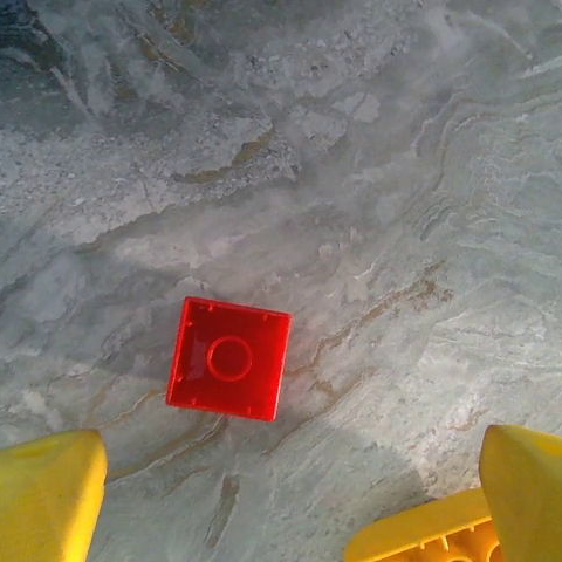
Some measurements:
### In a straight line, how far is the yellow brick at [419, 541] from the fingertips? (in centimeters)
6.9

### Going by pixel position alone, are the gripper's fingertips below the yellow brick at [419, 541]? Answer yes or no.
No.

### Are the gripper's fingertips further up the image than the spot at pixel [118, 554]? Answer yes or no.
Yes.

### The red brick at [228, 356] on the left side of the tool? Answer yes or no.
Yes.

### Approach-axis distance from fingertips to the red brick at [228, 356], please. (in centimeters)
4.3

